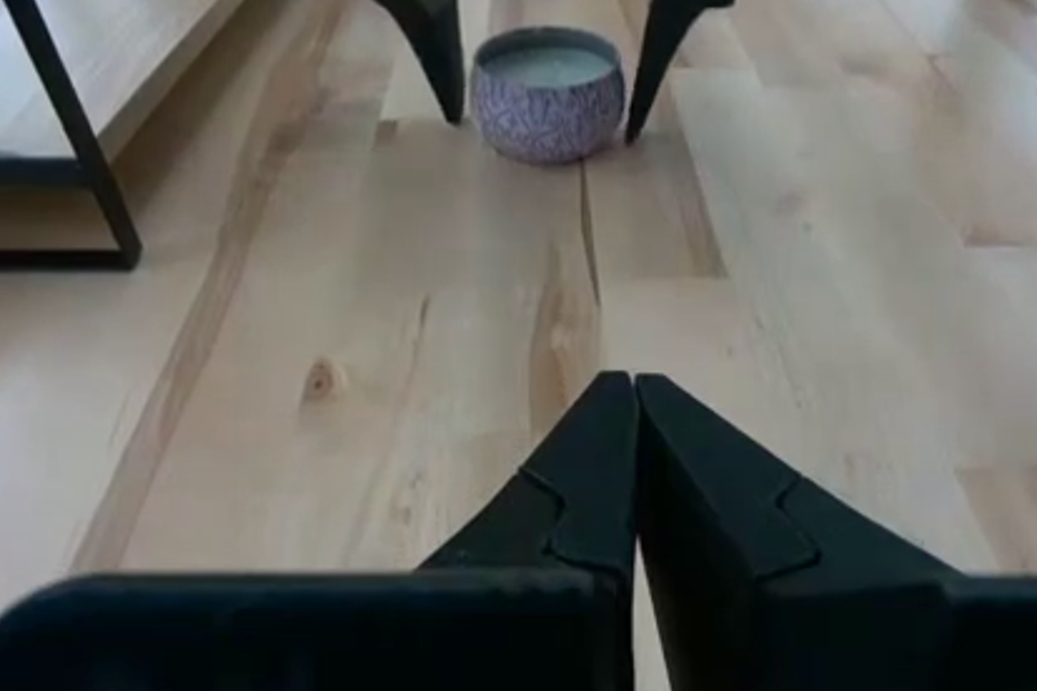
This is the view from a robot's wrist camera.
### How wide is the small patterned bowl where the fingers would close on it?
6.0 centimetres.

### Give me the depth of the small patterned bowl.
30.4 centimetres.

